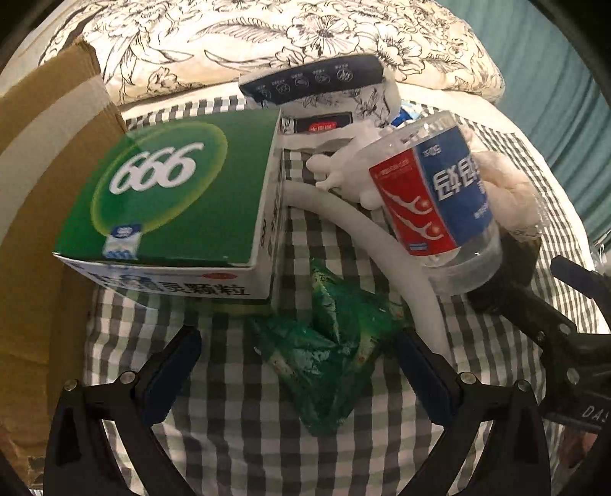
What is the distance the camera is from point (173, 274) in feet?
0.20

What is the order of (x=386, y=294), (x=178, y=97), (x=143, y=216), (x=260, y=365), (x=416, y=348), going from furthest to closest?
(x=178, y=97)
(x=386, y=294)
(x=260, y=365)
(x=416, y=348)
(x=143, y=216)

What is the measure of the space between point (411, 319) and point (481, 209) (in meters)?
0.07

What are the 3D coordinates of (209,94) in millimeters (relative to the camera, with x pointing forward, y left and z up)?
(242, 116, 225)

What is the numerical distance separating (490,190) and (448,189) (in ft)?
0.21

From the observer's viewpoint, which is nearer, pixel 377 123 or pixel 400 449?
pixel 400 449

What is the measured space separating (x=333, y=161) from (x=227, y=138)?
0.09 metres

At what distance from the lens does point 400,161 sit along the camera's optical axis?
0.09m

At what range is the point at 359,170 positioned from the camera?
12.1 cm

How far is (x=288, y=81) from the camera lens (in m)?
0.13

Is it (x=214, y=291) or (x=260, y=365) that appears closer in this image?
(x=214, y=291)

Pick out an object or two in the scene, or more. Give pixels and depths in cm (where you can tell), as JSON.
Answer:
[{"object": "dark-topped pack", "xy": [317, 80], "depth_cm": 12.4}, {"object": "brown cardboard box", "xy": [42, 183]}, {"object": "green box", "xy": [172, 198], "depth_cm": 6.3}, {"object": "crumpled green packet", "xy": [325, 343], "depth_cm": 8.9}]

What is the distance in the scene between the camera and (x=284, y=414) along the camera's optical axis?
0.10m

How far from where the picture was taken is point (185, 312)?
12.2 cm

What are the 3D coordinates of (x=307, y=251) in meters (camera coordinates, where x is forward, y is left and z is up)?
(0.142, -0.007, 0.006)

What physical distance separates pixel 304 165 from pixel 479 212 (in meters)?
0.13

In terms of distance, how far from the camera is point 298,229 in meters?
0.15

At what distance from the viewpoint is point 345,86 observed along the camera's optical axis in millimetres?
124
